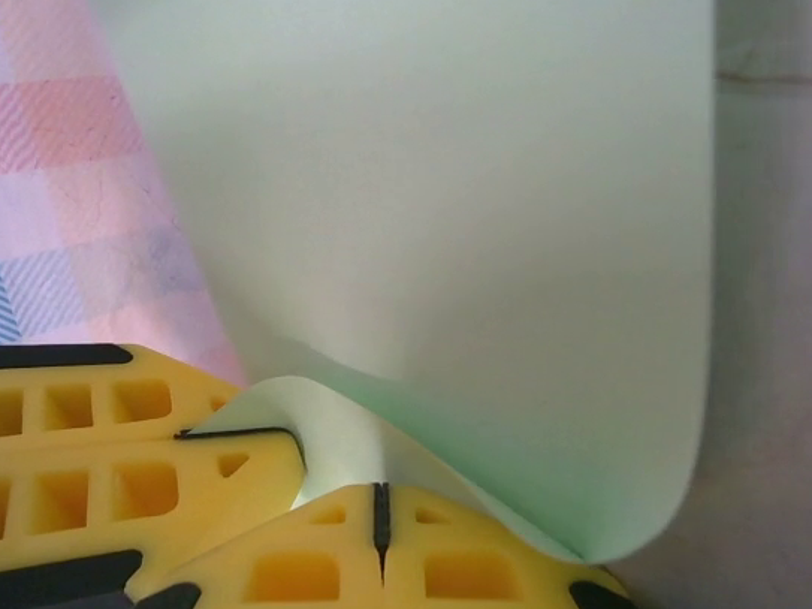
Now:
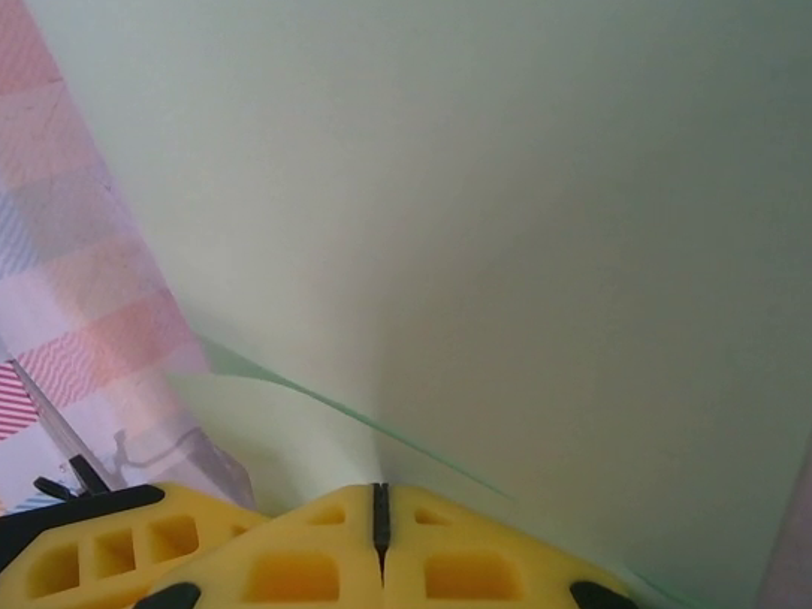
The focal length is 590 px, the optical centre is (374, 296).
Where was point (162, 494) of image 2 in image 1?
moved
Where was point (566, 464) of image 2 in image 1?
[516, 371]
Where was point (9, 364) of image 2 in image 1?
hidden
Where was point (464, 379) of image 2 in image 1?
[431, 303]
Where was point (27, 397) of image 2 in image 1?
hidden
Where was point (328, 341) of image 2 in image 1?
[320, 298]
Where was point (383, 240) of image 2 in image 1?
[366, 177]
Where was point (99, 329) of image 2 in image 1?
hidden
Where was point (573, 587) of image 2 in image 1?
on the gripper
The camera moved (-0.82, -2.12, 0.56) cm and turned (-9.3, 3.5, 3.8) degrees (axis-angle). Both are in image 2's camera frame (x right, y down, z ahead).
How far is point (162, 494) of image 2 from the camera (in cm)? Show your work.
In image 1: it moved, so can't triangulate
Depth ≈ 13.7 cm
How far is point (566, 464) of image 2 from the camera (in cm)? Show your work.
In image 1: (516, 371)
Lens distortion: small
Without the rotation = (516, 371) rotated by (9.3, -3.5, -3.8) degrees = (479, 266)
Disparity in y = 266 - 464 = -198 px
Pixels from centre = 266 - 296 = -30 px
Depth = (focal length * move down - pixels from centre * move ahead) / disparity = (590 * (-2.12) - (-30) * 0.56) / (-198) = (-1250.8 - (-16.8)) / (-198) = -1234 / (-198) = 6.2 cm
